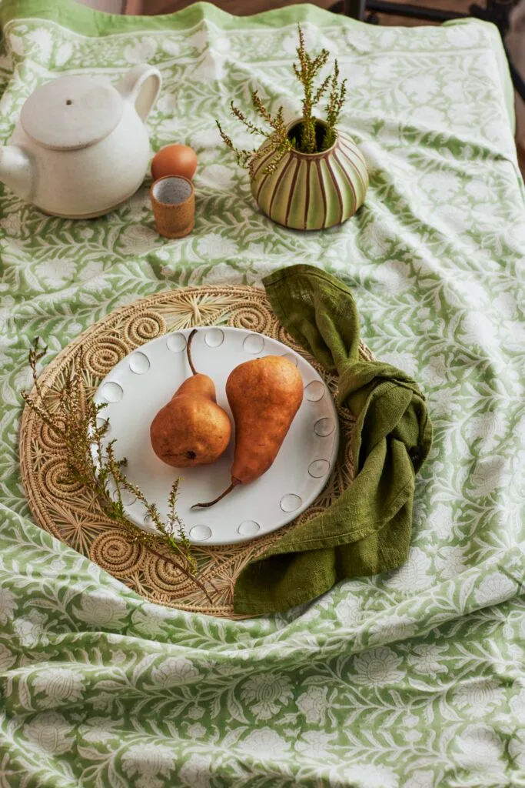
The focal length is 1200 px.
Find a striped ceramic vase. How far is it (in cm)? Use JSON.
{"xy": [313, 186], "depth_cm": 135.3}
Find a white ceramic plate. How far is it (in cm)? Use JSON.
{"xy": [205, 482], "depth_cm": 119.7}
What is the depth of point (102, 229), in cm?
142.4
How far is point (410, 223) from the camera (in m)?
1.423
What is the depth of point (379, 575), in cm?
116.4
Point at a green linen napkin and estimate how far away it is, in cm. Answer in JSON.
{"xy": [373, 450], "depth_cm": 118.4}
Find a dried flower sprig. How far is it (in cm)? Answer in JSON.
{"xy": [106, 465], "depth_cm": 115.1}
